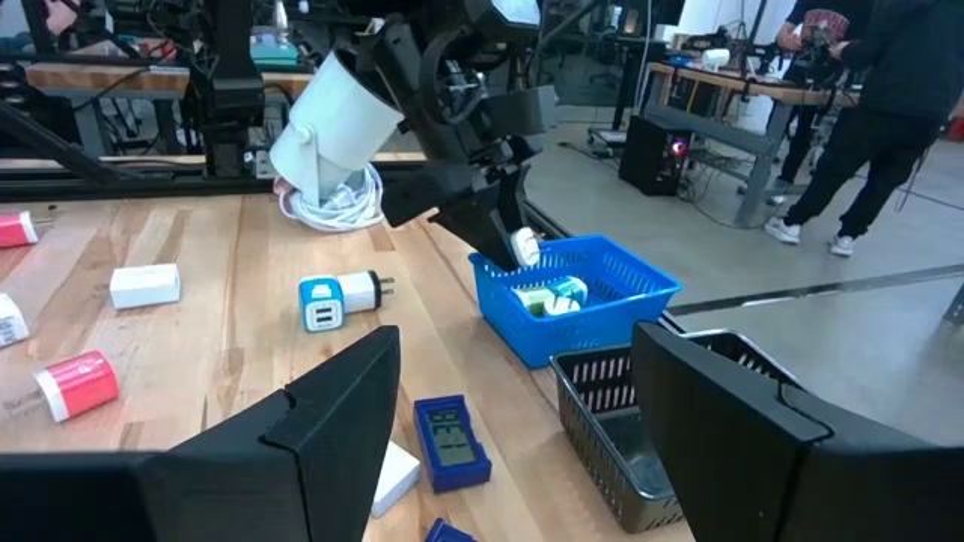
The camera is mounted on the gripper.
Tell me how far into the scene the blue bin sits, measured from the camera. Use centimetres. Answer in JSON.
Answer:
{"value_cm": 49.0}
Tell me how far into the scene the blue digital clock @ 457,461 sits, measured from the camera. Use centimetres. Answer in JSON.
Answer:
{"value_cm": 29.4}
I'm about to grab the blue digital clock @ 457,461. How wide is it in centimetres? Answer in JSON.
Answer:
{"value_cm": 3.3}
